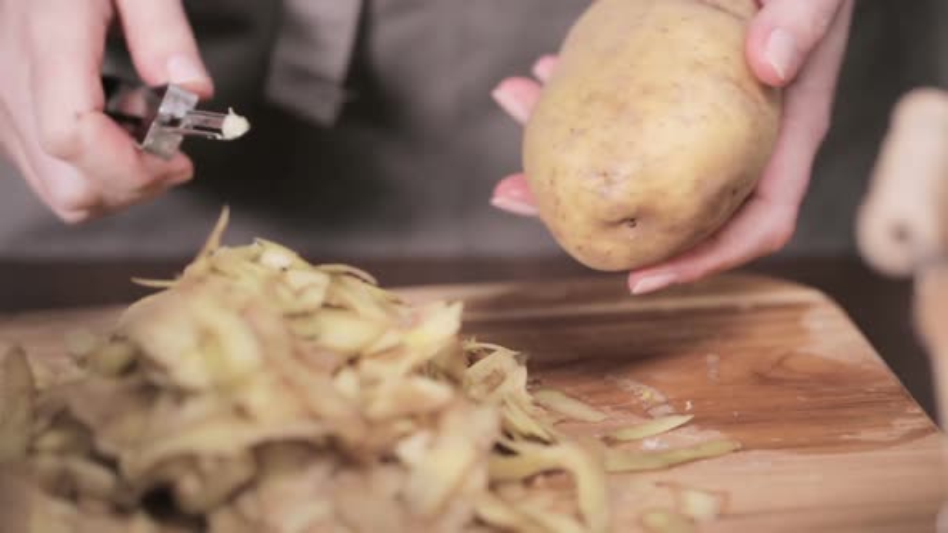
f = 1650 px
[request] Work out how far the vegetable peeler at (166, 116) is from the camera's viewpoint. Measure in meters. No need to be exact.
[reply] 0.62
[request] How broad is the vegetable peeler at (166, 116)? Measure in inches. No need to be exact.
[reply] 1
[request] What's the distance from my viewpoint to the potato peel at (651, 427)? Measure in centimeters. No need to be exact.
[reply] 63
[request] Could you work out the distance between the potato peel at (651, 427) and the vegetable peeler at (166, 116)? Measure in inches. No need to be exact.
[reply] 9
